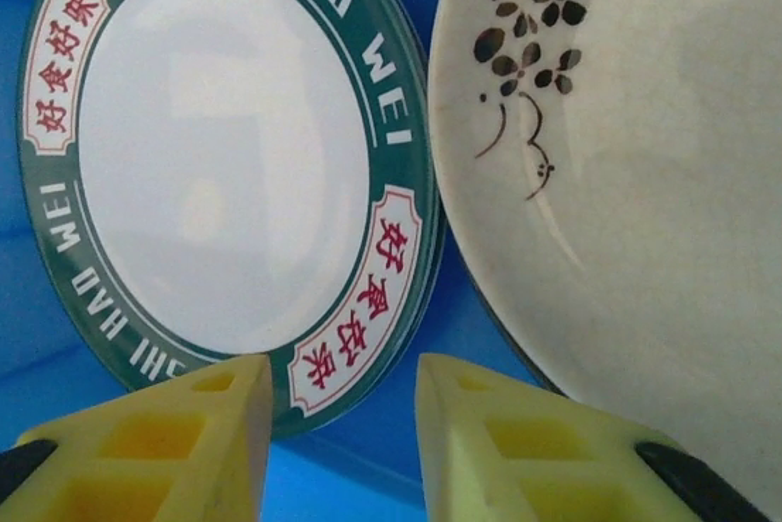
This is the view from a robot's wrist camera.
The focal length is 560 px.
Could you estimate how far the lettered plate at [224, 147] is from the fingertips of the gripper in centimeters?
11.2 centimetres.

